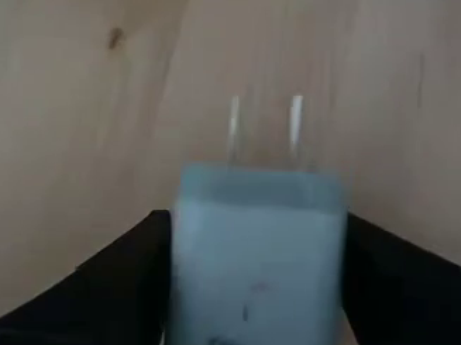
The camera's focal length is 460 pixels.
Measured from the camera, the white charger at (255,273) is 81 millimetres away.
